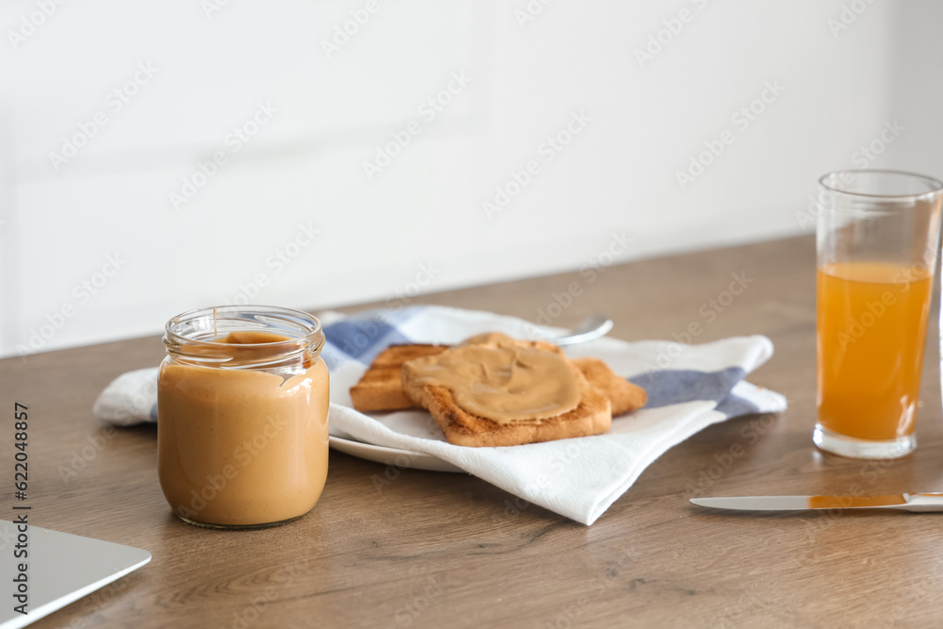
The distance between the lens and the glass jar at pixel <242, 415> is 73 cm.
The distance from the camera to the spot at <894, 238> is 82 cm.
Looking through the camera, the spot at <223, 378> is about 73 cm away.
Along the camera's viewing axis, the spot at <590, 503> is 76 cm out.
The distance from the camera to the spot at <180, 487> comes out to 74 cm.
